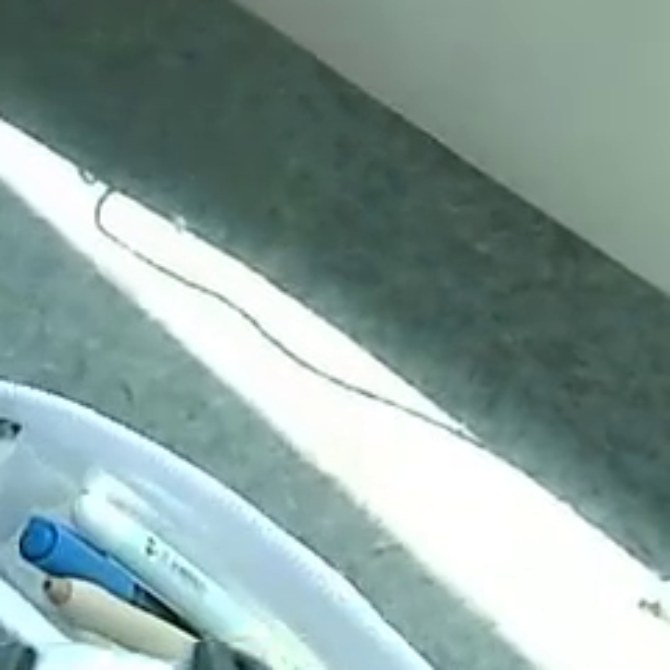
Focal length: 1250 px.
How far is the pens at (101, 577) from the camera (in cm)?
30.5
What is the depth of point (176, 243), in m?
0.529
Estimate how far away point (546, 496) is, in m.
0.468
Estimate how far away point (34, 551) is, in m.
0.293
